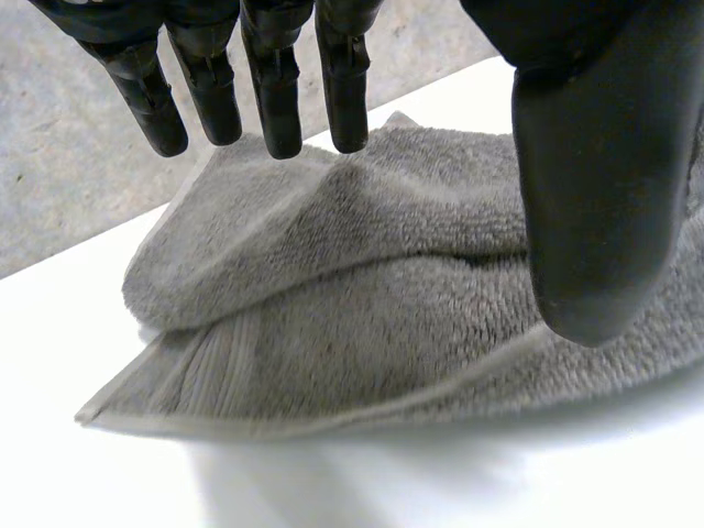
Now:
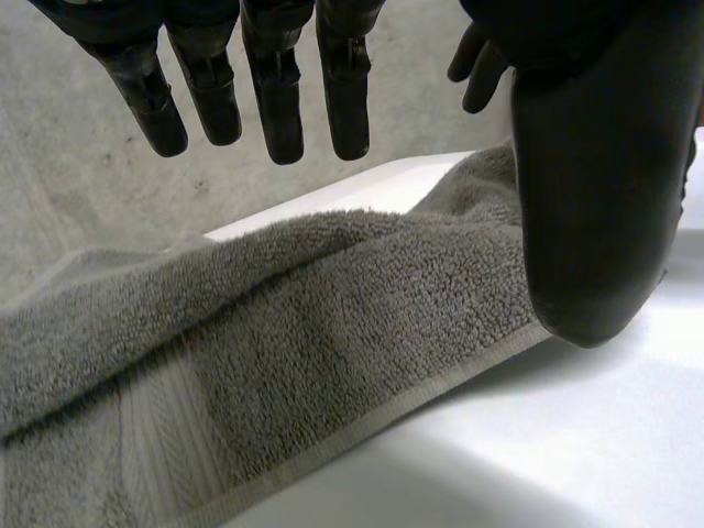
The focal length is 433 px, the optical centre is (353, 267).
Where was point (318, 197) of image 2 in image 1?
[421, 97]
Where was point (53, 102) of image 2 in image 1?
out of view
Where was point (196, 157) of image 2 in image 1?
[306, 55]
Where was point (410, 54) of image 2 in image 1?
out of view
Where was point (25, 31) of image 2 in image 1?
out of view
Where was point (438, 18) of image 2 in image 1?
out of view
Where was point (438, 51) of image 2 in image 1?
out of view
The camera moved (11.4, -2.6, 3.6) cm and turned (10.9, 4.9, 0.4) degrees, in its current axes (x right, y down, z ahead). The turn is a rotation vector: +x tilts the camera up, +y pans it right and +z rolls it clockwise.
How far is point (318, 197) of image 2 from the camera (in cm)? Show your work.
Match in image 1: (421, 97)
Lens distortion: small
Corrected for the turn = (421, 97) rotated by (-10.9, -4.9, -0.4) degrees = (380, 187)
Shift in x = 380 - 318 = 62 px
Pixels from centre = 380 - 353 = 27 px
Depth = (focal length * move right - pixels from centre * move ahead) / shift = (433 * 11.4 - 27 * 3.6) / 62 = (4936.2 - 97.2) / 62 = 4839 / 62 = 78.0 cm
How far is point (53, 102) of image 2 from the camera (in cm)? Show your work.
Match in image 1: out of view, so can't triangulate
Depth by eye ~ 56.0 cm
